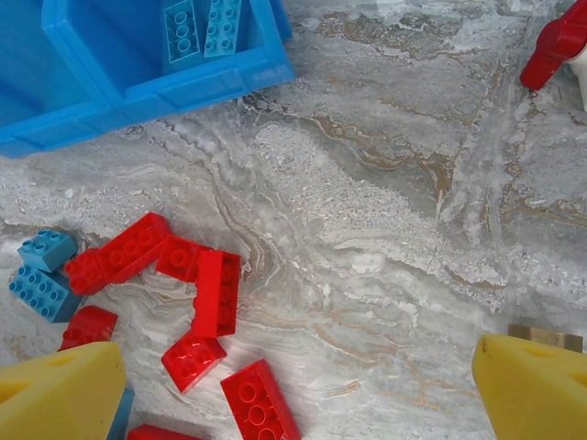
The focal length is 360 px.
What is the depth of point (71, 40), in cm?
26.2
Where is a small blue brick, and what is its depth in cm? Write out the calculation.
Pixel: (51, 247)
Opposite edges: (27, 264), (68, 235)
Apparent size = sqrt((68 - 27)^2 + (264 - 235)^2) = 50 px
True size: about 4.4 cm
Distance = focal length * true size / apparent size = 360 * 4.4 / 50 = 31.7 cm
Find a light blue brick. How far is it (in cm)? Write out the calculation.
Pixel: (227, 32)
Opposite edges: (208, 26), (248, 31)
Apparent size = sqrt((248 - 208)^2 + (31 - 26)^2) = 40 px
True size: about 3.6 cm
Distance = focal length * true size / apparent size = 360 * 3.6 / 40 = 32.4 cm
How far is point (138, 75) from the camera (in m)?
0.324
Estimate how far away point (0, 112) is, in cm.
35.3
